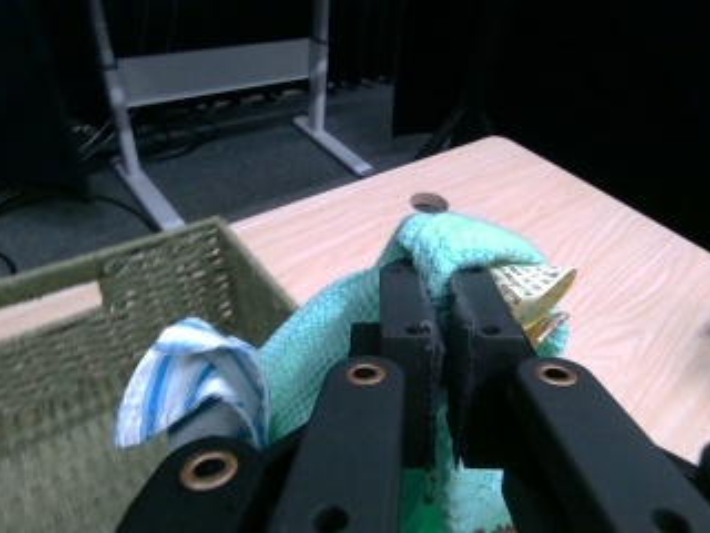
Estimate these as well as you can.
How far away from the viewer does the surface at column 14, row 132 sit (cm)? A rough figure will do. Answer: It's 128 cm away.
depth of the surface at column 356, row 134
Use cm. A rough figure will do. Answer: It's 215 cm away.
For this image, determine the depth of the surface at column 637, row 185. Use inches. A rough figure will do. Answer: Maybe 53 in.
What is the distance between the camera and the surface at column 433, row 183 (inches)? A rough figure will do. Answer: The depth is 25 in.
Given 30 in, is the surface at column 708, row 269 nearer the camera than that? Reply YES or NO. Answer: YES
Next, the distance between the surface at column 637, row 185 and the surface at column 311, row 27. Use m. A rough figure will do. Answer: roughly 1.29 m
